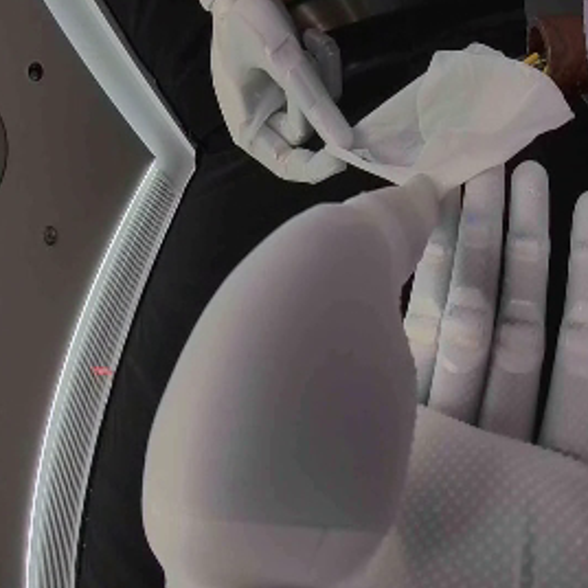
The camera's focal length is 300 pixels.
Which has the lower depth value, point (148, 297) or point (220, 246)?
point (220, 246)

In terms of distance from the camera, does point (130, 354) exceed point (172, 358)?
yes

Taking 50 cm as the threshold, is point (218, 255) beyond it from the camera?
yes

